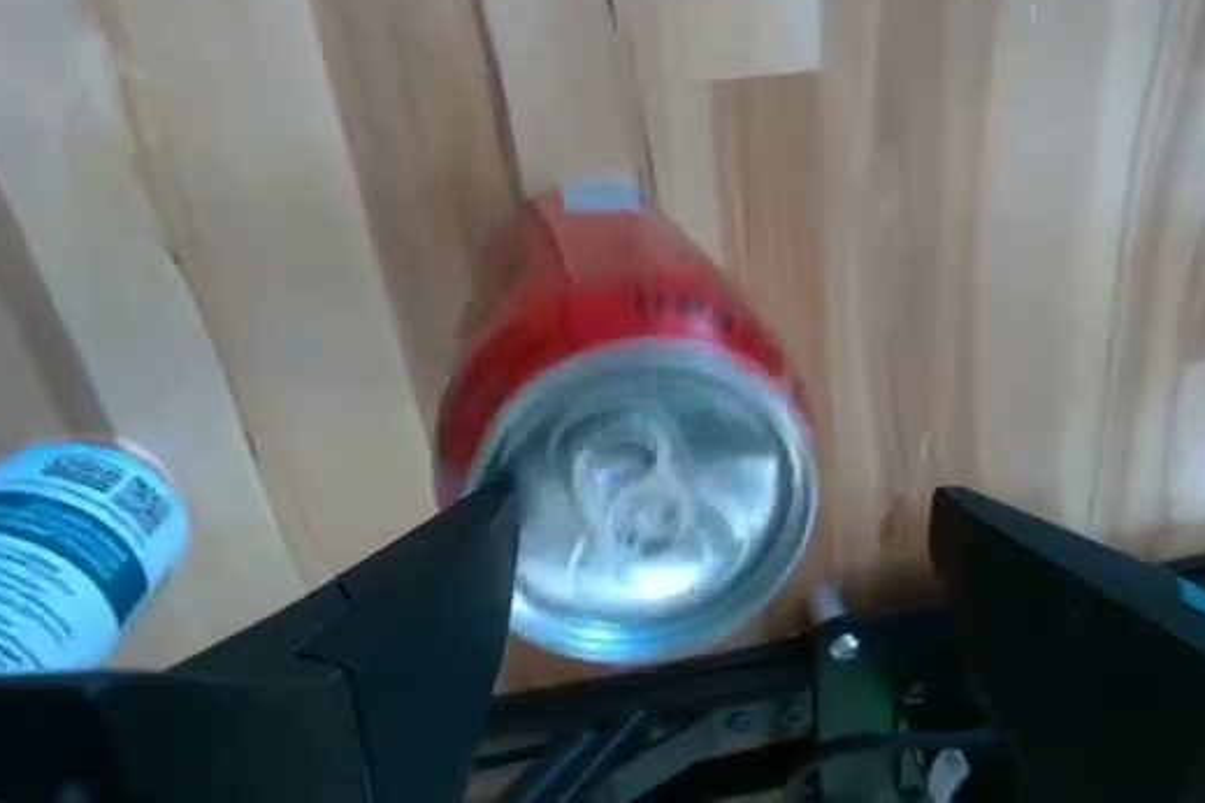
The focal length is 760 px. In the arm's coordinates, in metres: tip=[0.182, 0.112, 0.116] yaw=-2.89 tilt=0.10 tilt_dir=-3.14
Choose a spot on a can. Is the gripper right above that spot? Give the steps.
Can: pixel (623, 395)
Where the gripper would land: (733, 485)
Gap right in the image ≈ -0.017 m
Gap up in the image ≈ 0.017 m
Image right, in the arm's axes = (cos(yaw), sin(yaw)) = (cos(-2.89), sin(-2.89)) = (-0.969, -0.249)
Image up, in the arm's axes = (-sin(yaw), cos(yaw)) = (0.249, -0.969)
Move = gap right · image right + gap up · image up = -0.017 · (-0.969, -0.249) + 0.017 · (0.249, -0.969) = (0.021, -0.012) m
Target = tip + move = (0.182, 0.112) + (0.021, -0.012) = (0.203, 0.100) m
Distance to move = √(0.021² + (-0.012)²) = 0.024 m
Lined up (within 0.02 m)? 0.024 ≥ 0.02, so no
